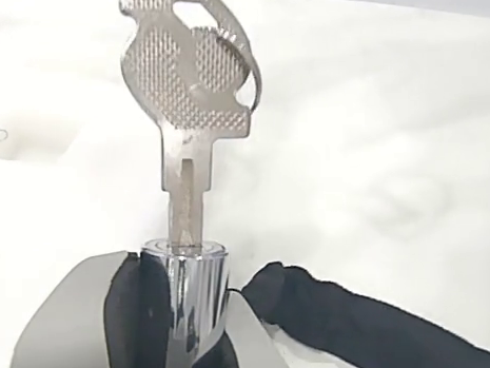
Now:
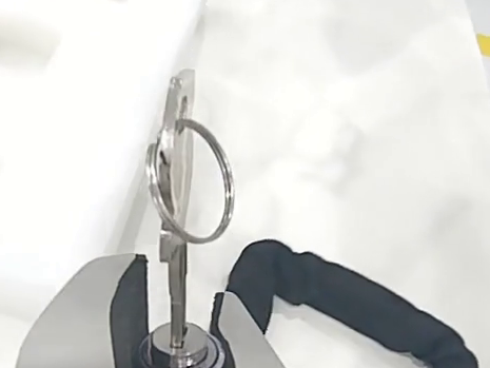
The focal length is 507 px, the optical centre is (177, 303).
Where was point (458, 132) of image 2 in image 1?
out of view
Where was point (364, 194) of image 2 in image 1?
[447, 268]
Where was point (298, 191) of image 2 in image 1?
[362, 270]
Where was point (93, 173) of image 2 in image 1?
hidden
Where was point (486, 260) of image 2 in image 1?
out of view
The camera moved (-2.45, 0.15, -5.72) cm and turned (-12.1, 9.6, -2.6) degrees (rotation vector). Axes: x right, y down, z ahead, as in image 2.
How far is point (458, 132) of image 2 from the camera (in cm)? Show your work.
In image 1: out of view, so can't triangulate
Depth: about 39.8 cm
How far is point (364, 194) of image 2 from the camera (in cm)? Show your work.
In image 1: (447, 268)
Lens distortion: too large to triangulate
Depth: about 34.9 cm
